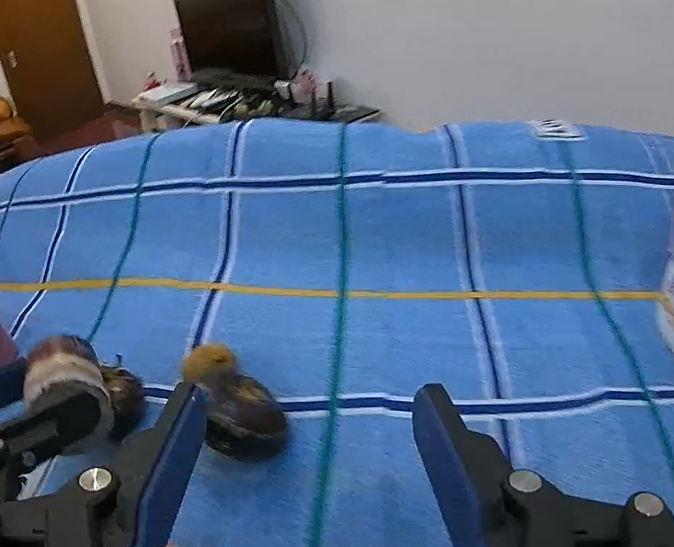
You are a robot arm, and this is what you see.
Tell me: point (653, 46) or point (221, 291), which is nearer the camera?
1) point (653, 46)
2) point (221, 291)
2) point (221, 291)
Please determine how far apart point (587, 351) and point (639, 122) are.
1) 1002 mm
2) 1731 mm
1) 1002 mm
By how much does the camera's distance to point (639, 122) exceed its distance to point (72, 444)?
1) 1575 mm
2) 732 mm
2) 732 mm
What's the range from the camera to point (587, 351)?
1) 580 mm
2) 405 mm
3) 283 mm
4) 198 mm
4) 198 mm
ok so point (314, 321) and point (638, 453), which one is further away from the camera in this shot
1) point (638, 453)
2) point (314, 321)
2) point (314, 321)
